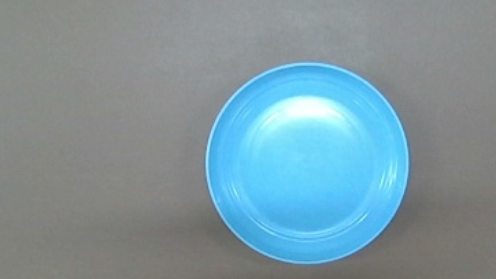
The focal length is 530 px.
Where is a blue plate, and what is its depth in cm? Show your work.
Pixel: (307, 156)
Edges: (206, 163), (407, 163)
Span in pixels = 407 - 206 = 201 px
True span ≈ 19.7 cm
Depth = focal length * true span / span in pixels = 530 * 19.7 / 201 = 51.9 cm
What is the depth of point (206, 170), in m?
0.544
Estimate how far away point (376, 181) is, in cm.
53.3
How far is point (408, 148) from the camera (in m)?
0.537
